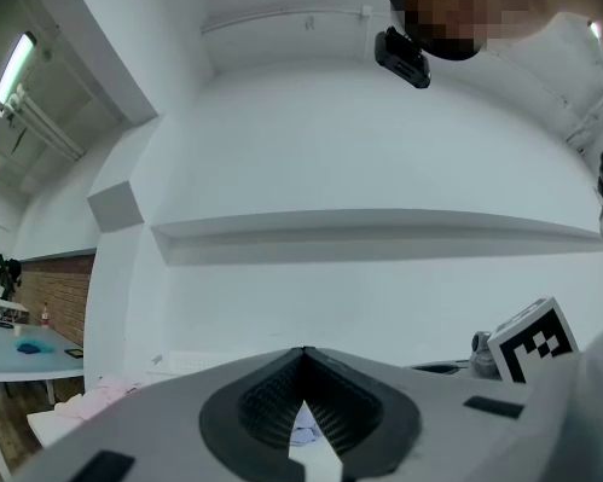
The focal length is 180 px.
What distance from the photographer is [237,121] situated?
89.7 cm

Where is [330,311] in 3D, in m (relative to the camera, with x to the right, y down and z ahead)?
(0.111, 0.265, 0.655)

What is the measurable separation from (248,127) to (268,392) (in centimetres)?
106.5

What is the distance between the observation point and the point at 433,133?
0.777m

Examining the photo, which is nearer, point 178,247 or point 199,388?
point 199,388

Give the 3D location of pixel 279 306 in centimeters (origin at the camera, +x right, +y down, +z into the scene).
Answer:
(-8.5, 25.3, 67.5)

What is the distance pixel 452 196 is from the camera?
629mm

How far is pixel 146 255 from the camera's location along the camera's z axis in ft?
2.160

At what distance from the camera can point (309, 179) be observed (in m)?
0.691

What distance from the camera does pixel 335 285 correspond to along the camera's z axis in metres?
0.691

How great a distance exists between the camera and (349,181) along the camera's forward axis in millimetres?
675

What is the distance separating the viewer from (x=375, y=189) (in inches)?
25.83

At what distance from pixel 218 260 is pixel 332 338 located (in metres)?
0.586

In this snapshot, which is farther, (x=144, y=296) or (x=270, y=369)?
(x=144, y=296)

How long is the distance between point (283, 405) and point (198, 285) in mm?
800

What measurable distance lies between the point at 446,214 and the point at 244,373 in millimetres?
852

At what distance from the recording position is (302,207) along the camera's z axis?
2.124 feet

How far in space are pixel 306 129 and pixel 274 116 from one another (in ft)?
0.718

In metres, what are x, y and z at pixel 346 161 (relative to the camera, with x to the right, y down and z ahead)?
(0.181, -0.328, 0.715)

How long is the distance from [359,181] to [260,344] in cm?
73.1

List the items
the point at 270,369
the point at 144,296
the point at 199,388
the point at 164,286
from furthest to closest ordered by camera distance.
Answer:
the point at 164,286 > the point at 144,296 > the point at 270,369 > the point at 199,388

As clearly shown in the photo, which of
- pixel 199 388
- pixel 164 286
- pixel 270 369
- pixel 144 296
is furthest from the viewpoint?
pixel 164 286

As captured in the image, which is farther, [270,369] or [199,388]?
[270,369]
